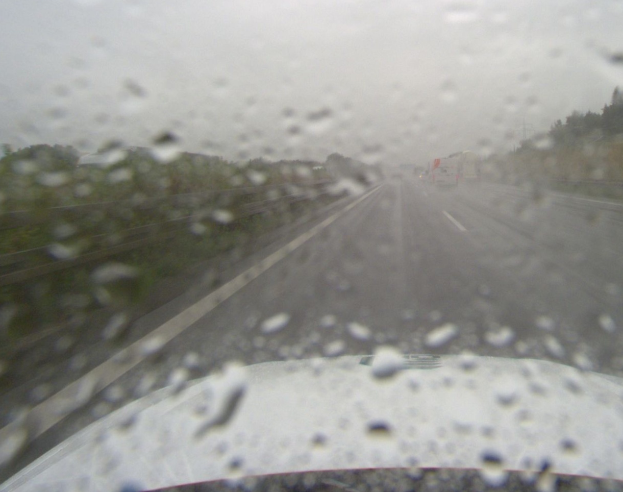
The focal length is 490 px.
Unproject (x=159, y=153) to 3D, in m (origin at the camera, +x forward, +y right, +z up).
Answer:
(9.54, -2.73, 1.74)

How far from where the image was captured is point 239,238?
1126 cm

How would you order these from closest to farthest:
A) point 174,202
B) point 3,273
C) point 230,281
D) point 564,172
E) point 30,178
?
point 3,273 → point 30,178 → point 230,281 → point 174,202 → point 564,172

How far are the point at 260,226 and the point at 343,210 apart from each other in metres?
7.24

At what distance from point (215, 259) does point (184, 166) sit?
1977 millimetres

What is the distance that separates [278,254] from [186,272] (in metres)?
1.71

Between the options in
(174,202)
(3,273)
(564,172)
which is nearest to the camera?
(3,273)

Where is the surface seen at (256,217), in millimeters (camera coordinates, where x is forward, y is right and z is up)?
(12530, -1272, 747)

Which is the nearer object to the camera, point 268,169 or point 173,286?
point 173,286

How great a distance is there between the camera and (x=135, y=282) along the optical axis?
7.07m

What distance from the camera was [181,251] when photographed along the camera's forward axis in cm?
895

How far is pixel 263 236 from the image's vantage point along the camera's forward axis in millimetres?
13105

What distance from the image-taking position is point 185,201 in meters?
9.78

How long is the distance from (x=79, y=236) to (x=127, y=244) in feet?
2.13

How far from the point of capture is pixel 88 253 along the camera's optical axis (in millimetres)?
6842

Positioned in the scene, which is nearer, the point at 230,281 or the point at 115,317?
the point at 115,317

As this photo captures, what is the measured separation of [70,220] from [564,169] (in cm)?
3583

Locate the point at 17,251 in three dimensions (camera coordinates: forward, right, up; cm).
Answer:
(589, -304, 0)

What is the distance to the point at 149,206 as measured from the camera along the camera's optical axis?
9.14 metres

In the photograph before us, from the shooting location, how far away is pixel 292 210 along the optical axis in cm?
1897

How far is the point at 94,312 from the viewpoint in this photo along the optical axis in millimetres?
6480

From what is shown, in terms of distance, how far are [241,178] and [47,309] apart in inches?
341

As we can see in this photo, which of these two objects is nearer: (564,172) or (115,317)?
(115,317)
